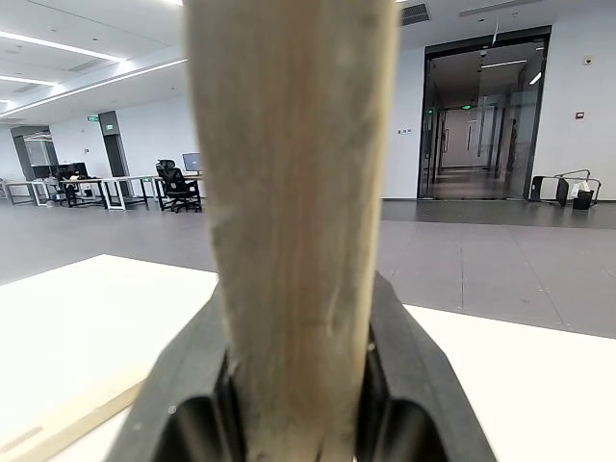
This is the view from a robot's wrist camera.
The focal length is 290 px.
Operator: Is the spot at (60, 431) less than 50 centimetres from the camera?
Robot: yes
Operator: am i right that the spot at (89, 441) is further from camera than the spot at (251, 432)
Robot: yes
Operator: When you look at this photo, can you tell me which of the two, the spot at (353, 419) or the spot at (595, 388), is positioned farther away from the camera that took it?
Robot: the spot at (595, 388)
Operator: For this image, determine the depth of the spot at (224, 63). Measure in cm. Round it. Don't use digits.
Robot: four centimetres
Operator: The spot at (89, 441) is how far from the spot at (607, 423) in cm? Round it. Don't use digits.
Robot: forty-three centimetres
